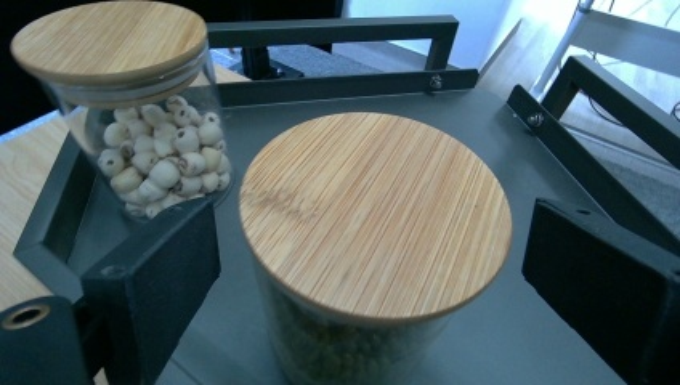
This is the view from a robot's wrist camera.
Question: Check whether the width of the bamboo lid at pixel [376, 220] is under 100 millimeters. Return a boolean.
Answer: True

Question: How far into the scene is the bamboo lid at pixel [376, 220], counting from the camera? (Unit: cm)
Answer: 8.1 centimeters

